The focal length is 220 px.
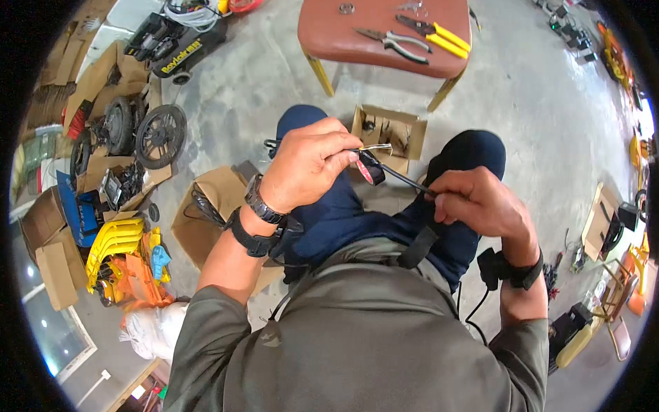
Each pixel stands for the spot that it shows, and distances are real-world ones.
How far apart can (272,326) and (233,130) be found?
3.082 feet

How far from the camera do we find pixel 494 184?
0.184 meters

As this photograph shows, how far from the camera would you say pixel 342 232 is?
1.333ft

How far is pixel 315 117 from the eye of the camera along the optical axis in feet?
1.378

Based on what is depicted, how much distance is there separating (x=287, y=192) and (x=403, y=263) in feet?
0.705

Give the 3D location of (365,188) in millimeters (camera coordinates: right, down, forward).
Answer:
(139, -68, 826)

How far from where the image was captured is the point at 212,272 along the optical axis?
27.4cm

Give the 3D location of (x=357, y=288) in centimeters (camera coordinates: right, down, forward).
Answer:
(3.7, 11.0, 26.9)

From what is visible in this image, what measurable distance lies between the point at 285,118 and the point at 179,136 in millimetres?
919

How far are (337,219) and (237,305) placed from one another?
0.238 metres

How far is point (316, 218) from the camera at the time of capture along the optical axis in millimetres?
400

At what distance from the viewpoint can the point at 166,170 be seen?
3.265 ft

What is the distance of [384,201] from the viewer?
0.824 meters

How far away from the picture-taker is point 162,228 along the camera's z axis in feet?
4.024

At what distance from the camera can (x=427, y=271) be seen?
0.322 meters

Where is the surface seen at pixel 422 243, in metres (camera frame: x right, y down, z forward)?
(0.154, 0.061, 0.328)
